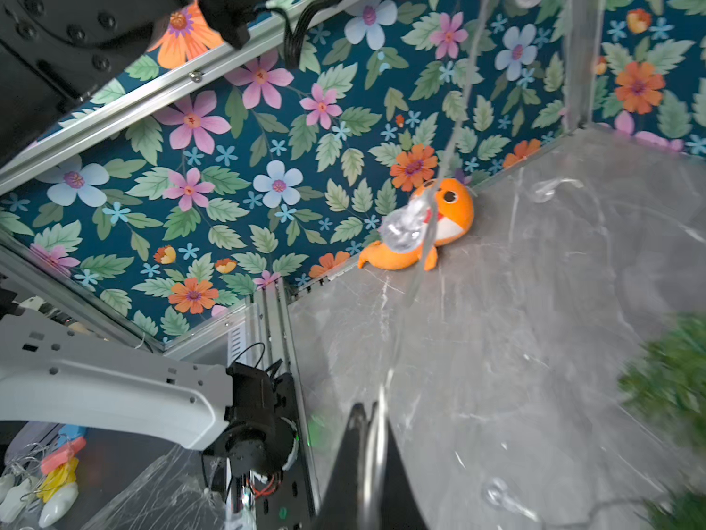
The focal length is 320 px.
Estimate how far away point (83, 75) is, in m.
0.142
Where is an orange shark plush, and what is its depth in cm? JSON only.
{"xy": [453, 196], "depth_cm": 52.2}
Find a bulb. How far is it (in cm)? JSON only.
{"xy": [403, 226], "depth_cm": 55.1}
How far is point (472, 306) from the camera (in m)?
0.481
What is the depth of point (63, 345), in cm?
26.7
